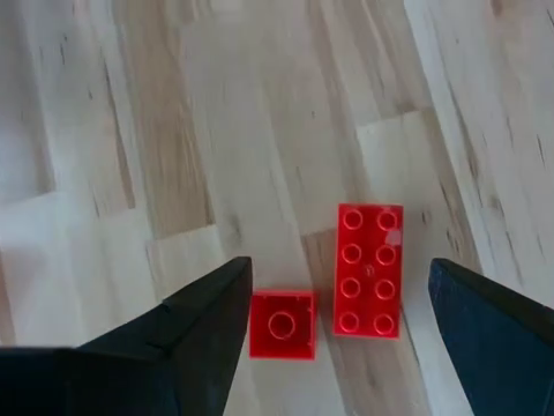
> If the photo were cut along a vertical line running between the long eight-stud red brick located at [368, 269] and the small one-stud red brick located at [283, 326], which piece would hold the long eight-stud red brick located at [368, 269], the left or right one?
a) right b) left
a
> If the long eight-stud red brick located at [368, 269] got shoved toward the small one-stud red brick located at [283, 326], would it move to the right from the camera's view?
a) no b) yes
a
